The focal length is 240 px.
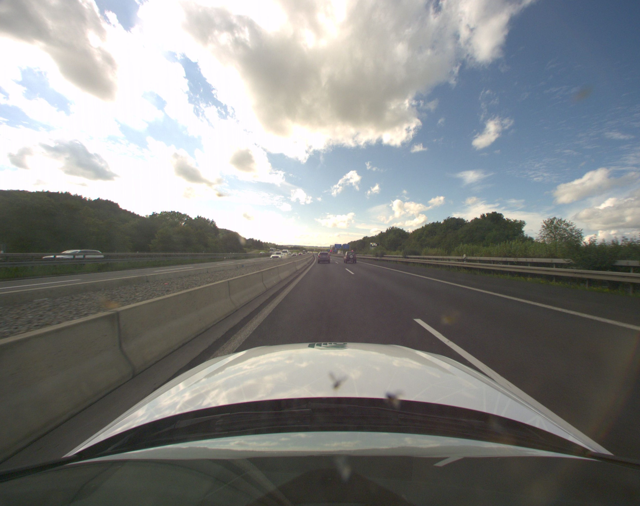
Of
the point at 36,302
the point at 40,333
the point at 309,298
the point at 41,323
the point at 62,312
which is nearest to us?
the point at 40,333

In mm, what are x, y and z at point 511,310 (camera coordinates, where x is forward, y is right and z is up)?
(6024, 4701, -1454)

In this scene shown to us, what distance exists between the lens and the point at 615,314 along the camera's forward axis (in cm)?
545

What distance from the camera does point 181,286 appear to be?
6382 millimetres

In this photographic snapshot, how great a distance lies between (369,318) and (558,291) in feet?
25.7

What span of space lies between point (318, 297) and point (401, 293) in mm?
3134

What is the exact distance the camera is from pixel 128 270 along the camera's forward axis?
2250 cm

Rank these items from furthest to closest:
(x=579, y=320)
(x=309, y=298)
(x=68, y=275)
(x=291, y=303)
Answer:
(x=68, y=275) > (x=309, y=298) > (x=291, y=303) > (x=579, y=320)

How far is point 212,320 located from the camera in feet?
17.2

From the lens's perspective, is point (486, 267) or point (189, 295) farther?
point (486, 267)

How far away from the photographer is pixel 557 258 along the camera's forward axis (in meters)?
10.7

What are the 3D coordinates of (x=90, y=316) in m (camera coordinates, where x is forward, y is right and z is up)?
(3.52, -3.43, -0.94)

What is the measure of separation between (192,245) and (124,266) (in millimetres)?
53958

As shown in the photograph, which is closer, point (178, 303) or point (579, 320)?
point (178, 303)

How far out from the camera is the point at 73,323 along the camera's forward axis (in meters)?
3.15

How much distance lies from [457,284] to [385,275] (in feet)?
17.0

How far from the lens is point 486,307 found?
6.34m

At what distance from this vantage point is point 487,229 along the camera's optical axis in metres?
58.0

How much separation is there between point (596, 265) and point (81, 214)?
6017cm

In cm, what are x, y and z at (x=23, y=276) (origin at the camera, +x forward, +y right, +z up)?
(1527, -1918, -155)

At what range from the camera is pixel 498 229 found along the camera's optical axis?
57.2m

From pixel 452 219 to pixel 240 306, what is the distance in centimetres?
7789
